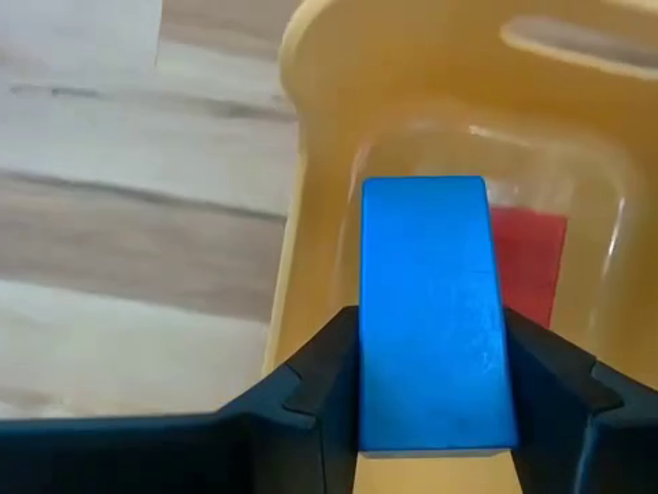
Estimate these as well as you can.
Is more or less of the red block seen at [529, 247] found on the photo's right half than on its left half? more
Which way should a virtual pan shift the view, left or right, so that the blue block seen at [432, 314] drifts toward the centre? right
For which would a laser rangefinder at the camera measure a shorter light flight time: the blue block seen at [432, 314] or the red block seen at [529, 247]? the blue block
